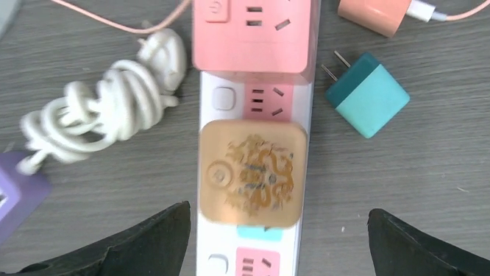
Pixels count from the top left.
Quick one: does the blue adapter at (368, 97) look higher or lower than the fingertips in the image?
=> The blue adapter at (368, 97) is higher in the image.
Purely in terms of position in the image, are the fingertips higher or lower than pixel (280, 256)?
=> In the image, the fingertips appear higher than pixel (280, 256).
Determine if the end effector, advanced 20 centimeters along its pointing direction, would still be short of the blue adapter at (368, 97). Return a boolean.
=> False
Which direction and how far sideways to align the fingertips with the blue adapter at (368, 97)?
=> I'd say 59 millimeters right.
